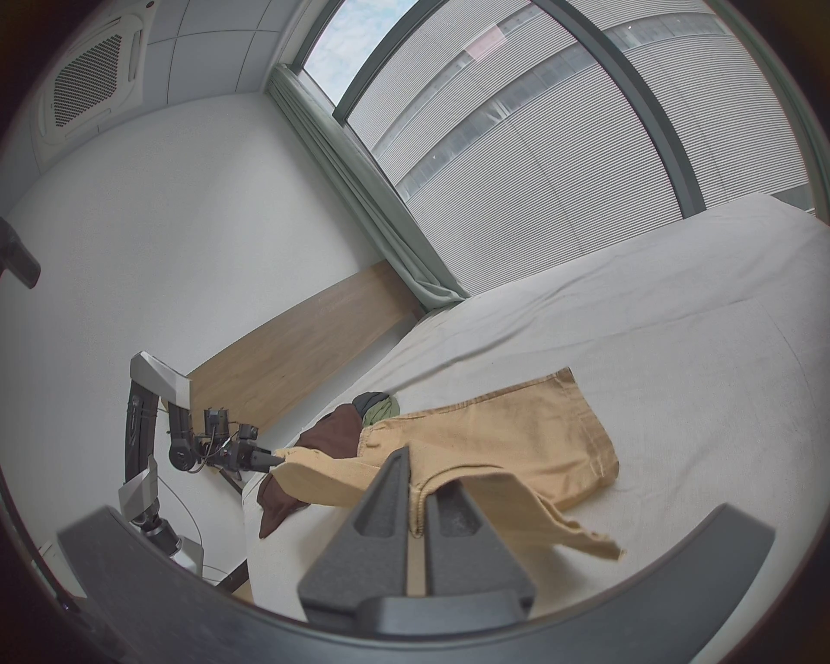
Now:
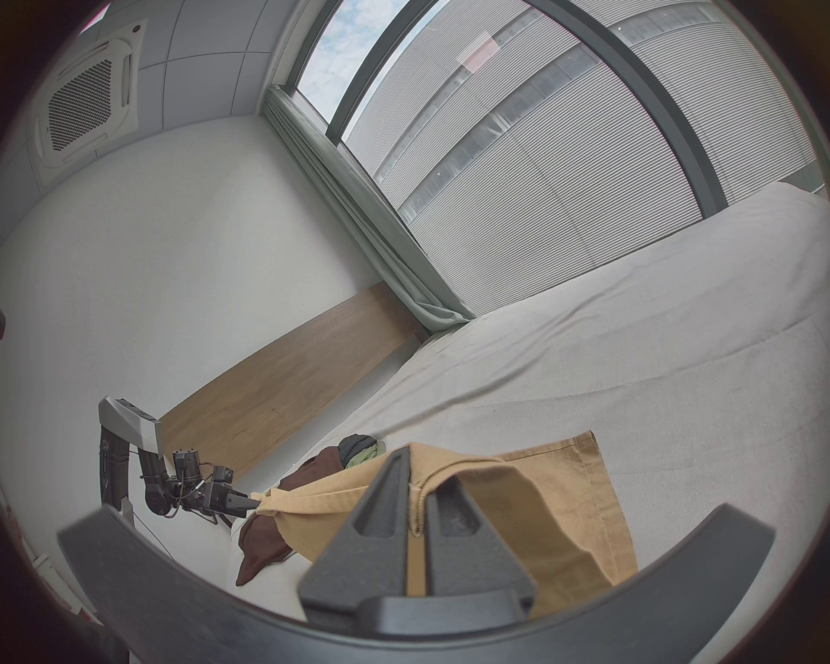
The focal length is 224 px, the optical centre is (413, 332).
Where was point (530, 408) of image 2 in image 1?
[521, 359]
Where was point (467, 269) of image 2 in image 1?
[464, 251]
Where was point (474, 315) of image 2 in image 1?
[468, 295]
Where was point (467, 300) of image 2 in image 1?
[463, 280]
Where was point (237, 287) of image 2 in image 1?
[246, 261]
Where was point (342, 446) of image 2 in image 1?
[356, 402]
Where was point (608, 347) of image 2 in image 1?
[583, 315]
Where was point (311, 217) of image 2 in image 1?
[316, 196]
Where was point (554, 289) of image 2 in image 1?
[543, 272]
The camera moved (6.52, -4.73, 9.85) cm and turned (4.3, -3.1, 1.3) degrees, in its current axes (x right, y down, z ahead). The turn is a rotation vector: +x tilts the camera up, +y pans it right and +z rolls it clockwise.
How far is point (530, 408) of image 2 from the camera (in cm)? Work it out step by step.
Match in image 1: (521, 359)
Lens distortion: too large to triangulate
Depth by eye ≈ 36.5 cm
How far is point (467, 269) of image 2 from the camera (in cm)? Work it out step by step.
Match in image 1: (464, 251)
Lens distortion: small
Corrected for the turn = (464, 251) rotated by (-4.3, 3.1, -1.3) degrees = (474, 267)
Parallax in x = 474 − 467 = 7 px, too small to triangulate
Depth by eye ≈ 114.8 cm
